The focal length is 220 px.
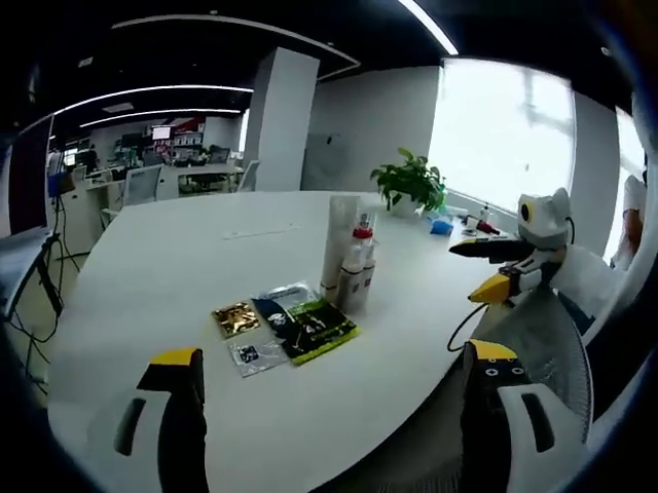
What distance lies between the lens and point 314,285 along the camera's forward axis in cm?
42.3

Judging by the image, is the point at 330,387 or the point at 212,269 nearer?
the point at 330,387

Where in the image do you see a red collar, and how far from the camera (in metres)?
[362,233], 0.359 metres

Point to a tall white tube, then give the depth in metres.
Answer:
[339, 238], 0.330 metres

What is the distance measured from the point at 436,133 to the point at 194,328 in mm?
2840

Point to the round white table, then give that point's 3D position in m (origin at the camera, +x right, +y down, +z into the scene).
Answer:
[154, 267], at (-0.396, 0.048, 0.361)

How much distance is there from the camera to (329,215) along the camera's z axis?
315 mm

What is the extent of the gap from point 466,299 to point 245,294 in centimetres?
47.9

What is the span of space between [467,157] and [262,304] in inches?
100.74

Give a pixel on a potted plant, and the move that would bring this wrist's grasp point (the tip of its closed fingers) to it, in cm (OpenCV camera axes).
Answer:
[411, 185], offset (38.3, -34.5, 85.3)

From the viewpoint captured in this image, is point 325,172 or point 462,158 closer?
point 462,158

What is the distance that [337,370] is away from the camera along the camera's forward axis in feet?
0.81

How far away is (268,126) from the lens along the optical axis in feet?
8.26

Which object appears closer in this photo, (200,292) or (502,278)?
(502,278)

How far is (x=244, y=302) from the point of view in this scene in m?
0.34

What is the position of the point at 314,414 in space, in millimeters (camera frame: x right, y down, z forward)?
(-21, 184, 185)

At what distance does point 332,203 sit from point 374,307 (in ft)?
0.67

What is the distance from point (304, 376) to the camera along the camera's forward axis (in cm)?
23.2

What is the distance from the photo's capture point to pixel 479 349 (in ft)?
0.27

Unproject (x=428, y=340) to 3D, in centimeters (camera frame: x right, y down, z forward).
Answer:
(15.7, 15.6, 31.2)

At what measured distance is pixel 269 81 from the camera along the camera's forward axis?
221.4 centimetres
